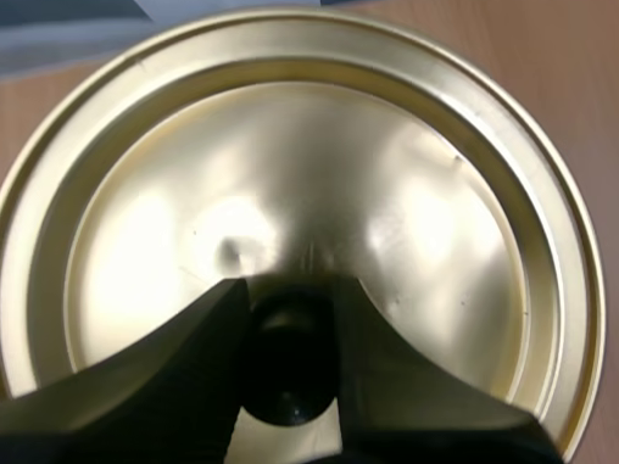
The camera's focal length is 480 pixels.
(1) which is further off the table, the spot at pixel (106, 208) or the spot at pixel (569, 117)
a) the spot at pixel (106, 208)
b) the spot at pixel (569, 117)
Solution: a) the spot at pixel (106, 208)
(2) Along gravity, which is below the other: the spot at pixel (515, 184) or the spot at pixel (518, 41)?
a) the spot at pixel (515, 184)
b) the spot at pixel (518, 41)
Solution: b) the spot at pixel (518, 41)
